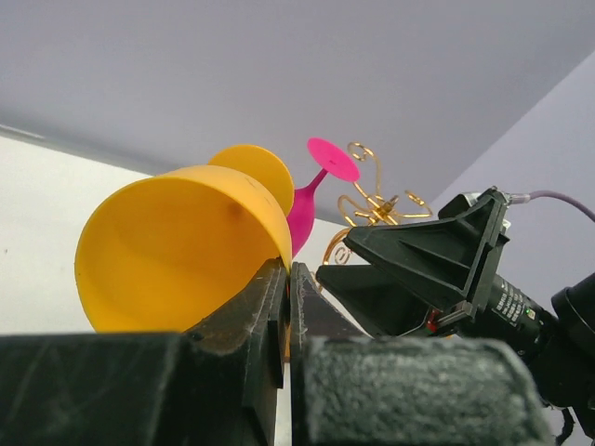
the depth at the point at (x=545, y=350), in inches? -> Approximately 10.0 in.
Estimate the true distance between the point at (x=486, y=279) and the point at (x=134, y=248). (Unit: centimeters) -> Around 22.0 cm.
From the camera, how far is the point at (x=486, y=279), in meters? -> Around 0.247 m.
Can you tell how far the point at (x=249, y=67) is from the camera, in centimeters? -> 67.4 cm, roughly.
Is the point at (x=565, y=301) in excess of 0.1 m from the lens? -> yes
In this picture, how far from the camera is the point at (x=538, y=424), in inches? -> Estimated at 1.2 in.
